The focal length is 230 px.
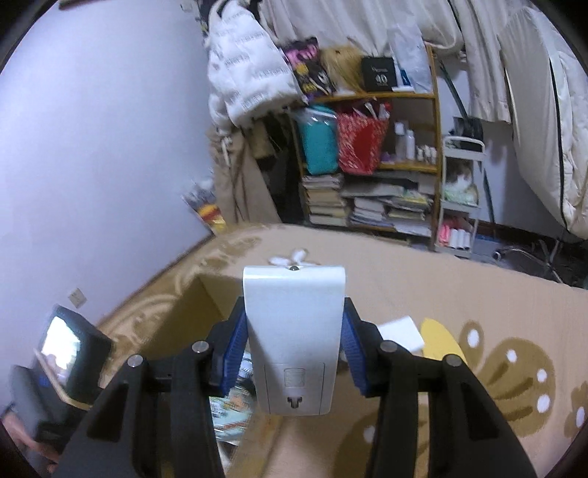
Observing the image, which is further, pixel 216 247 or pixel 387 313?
pixel 216 247

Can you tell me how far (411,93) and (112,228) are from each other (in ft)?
4.969

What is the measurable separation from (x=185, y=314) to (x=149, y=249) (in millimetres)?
1075

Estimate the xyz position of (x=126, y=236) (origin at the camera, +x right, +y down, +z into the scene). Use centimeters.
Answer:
(-88.8, -1.7, 97.5)

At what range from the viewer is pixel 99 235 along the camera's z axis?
2.770 feet

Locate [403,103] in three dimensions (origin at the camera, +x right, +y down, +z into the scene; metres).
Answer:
(0.534, -0.665, 0.882)

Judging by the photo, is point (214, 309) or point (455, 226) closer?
point (214, 309)

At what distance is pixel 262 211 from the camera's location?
1.228 metres

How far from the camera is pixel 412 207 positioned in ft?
3.161

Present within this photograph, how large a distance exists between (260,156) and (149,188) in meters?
0.636

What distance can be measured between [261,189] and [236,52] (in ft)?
2.316

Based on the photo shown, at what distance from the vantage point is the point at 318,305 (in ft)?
0.331

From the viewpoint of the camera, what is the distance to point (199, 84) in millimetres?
1110

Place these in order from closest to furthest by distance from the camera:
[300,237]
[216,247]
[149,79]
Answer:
[300,237], [216,247], [149,79]

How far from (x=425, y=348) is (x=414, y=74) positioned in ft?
3.138

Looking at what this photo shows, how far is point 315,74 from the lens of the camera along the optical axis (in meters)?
0.840

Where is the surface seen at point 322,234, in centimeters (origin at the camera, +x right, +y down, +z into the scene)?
(6.5, -1.1, 52.5)

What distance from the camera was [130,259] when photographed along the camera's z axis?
1.006m

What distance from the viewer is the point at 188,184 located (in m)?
1.214

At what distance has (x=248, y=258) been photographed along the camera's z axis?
0.499 metres

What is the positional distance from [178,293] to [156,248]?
0.868 m

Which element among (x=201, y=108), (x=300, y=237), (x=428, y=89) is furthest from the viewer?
(x=201, y=108)

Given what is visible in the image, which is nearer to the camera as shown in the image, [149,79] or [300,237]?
[300,237]
